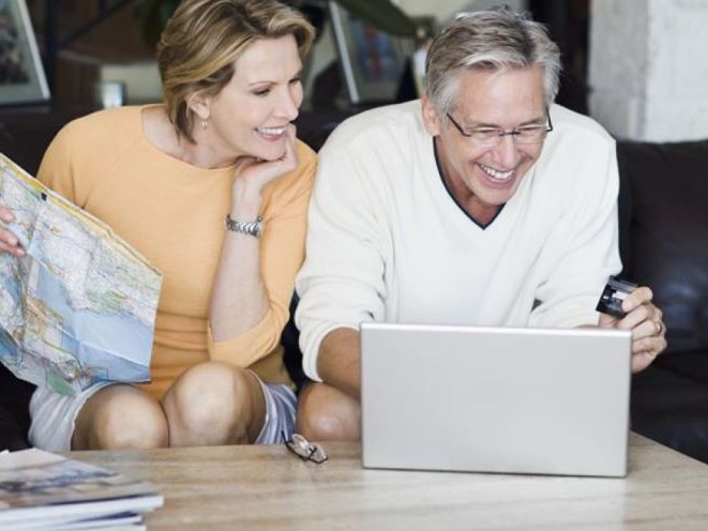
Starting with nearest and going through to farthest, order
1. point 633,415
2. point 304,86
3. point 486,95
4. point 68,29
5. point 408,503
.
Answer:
point 408,503 → point 486,95 → point 633,415 → point 304,86 → point 68,29

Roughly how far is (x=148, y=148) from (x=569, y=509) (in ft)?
3.56

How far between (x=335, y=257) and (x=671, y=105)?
1.81m

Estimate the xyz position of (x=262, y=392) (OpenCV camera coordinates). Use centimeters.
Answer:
(-15, 20, 274)

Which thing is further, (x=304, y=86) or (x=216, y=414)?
(x=304, y=86)

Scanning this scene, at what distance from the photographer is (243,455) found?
2267 millimetres

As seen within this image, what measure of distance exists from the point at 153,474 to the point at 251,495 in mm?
149

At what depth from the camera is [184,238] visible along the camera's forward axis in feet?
9.19

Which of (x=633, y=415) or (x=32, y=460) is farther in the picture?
(x=633, y=415)

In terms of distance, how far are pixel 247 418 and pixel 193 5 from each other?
65cm

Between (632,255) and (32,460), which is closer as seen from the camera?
(32,460)

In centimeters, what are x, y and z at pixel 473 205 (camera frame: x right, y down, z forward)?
(19, -10, 271)

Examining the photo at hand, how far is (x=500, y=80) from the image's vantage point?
2.47 metres

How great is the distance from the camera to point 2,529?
6.06 feet

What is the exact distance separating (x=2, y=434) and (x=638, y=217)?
1.41 metres

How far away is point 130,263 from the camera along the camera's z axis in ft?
8.28

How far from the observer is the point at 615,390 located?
2.11m

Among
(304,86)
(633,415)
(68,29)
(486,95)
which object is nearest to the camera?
(486,95)

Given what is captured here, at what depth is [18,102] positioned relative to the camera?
165 inches

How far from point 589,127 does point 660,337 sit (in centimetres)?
48

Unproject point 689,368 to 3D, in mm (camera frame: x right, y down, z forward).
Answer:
(660, 204, 3369)

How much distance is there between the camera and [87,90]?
552cm

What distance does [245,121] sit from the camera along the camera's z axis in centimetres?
267
